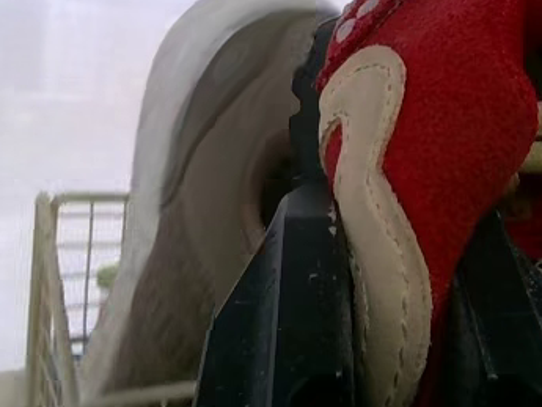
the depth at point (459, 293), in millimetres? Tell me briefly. The depth is 62 mm.
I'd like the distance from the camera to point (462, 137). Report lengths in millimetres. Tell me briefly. That's 65 mm.
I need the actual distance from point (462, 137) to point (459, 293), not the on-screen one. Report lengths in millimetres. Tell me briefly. Just about 16 mm.
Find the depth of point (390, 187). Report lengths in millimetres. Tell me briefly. 65 mm from the camera.
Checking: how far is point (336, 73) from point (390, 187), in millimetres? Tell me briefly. Around 20 mm, point to point.
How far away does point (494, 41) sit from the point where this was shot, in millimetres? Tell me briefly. Roughly 67 mm from the viewpoint.
